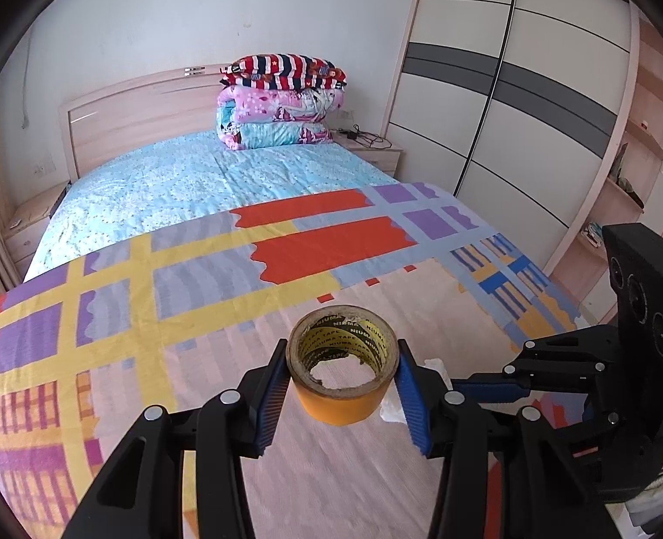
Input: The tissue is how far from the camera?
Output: Around 13.9 cm.
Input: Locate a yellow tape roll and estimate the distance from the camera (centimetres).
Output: (x=342, y=377), 17.3 cm
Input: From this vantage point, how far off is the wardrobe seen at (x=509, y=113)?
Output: About 116.8 cm.
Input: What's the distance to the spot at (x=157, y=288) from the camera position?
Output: It's 19.7 cm away.
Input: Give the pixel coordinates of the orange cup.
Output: I can't see the orange cup here.
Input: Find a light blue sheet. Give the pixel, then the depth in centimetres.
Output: (x=183, y=187), 85.1 cm
